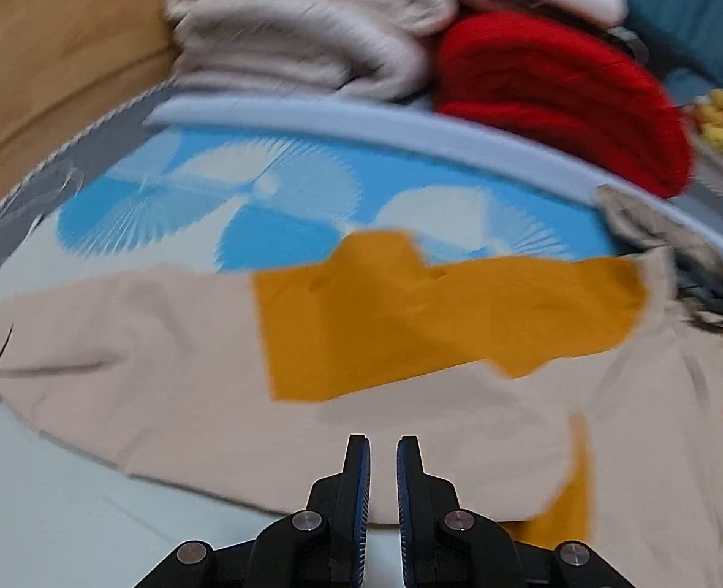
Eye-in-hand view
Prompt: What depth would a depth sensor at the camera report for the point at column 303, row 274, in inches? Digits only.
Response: 12.5

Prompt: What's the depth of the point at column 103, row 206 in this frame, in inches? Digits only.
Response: 15.7

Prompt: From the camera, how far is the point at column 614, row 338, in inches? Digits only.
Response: 11.5

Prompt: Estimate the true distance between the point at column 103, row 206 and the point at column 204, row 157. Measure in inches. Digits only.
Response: 6.4

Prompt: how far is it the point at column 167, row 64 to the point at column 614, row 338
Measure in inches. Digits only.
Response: 40.9

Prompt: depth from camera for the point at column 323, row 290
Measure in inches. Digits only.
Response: 11.8

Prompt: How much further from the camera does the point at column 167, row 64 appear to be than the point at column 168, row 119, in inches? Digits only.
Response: 6.5

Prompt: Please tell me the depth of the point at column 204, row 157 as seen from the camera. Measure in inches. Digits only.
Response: 19.3

